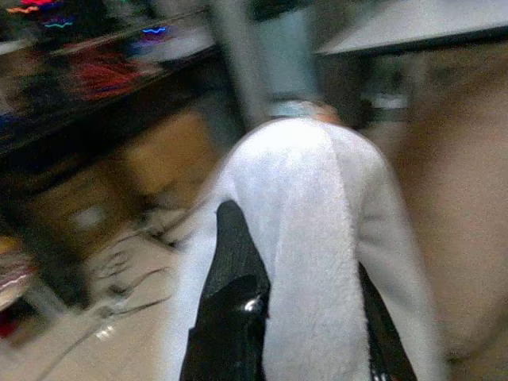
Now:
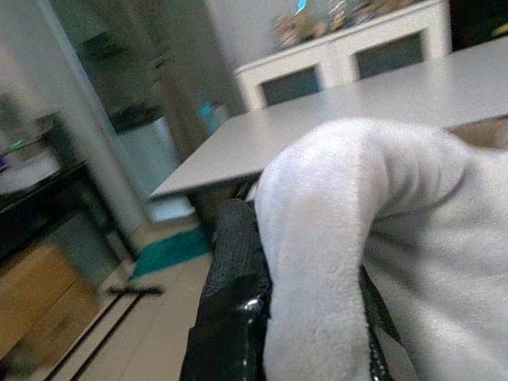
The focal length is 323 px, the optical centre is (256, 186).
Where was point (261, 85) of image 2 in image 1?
out of view
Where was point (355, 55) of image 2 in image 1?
out of view
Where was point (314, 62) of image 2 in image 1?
out of view
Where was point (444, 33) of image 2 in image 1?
out of view
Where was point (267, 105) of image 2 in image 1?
out of view
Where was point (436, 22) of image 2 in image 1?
out of view
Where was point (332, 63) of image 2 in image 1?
out of view
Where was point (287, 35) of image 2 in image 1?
out of view
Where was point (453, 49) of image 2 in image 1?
out of view
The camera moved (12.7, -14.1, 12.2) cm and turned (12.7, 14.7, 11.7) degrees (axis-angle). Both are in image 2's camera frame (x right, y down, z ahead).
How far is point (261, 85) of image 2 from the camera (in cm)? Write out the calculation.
Match in image 1: out of view, so can't triangulate
Depth by eye: about 106.2 cm
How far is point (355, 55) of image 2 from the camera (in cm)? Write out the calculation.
Match in image 1: out of view, so can't triangulate
Depth by eye: about 101.9 cm
